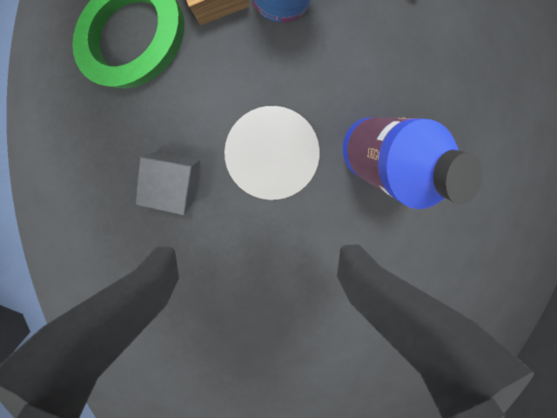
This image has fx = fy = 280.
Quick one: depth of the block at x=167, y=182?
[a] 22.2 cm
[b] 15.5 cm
a
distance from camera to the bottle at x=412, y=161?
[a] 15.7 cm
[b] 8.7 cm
a
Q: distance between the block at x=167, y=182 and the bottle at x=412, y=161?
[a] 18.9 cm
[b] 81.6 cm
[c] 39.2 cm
a
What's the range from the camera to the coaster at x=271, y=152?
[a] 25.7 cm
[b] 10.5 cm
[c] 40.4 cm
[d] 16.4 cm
a
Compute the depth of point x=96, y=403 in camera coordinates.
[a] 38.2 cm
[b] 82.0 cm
a
